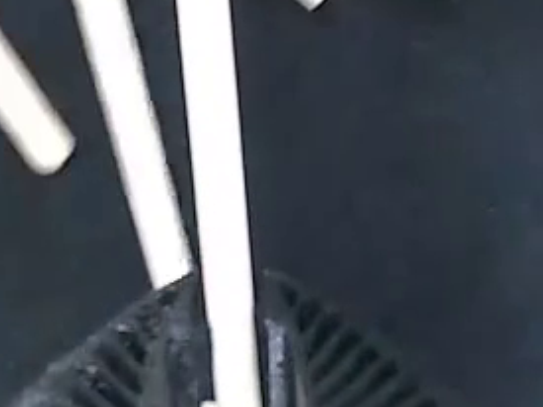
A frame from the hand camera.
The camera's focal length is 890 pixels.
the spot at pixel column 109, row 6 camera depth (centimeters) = 15.1
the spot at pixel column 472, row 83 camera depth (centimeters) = 18.5
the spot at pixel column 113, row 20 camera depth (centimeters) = 15.2
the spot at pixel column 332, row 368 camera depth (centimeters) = 11.3
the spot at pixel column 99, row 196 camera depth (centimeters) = 15.0
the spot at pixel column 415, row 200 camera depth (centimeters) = 17.8
